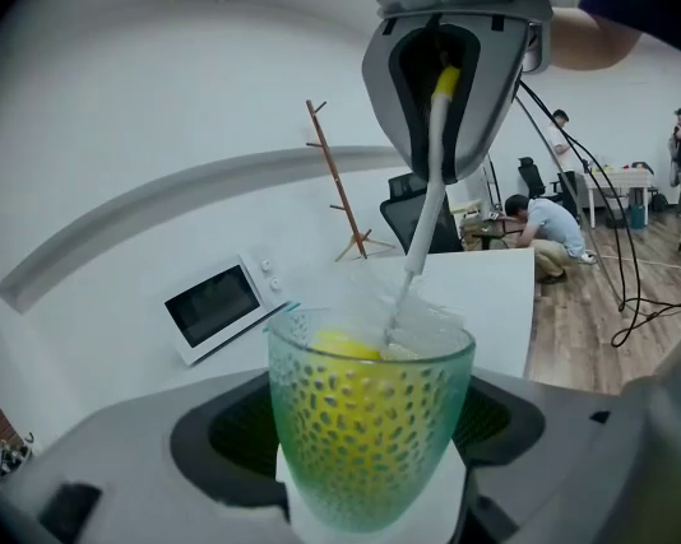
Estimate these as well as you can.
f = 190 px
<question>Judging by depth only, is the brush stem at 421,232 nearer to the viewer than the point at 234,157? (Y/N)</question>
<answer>Y</answer>
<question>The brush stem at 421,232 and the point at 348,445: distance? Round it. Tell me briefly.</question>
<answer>Just about 0.11 m.</answer>
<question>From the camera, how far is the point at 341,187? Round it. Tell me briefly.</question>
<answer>It's 1.04 m away.</answer>
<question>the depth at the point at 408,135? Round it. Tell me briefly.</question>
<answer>Maybe 0.08 m.</answer>
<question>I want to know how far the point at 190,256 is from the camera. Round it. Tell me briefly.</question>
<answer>Maybe 0.84 m.</answer>
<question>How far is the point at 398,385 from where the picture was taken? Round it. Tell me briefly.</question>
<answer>0.07 m from the camera.</answer>
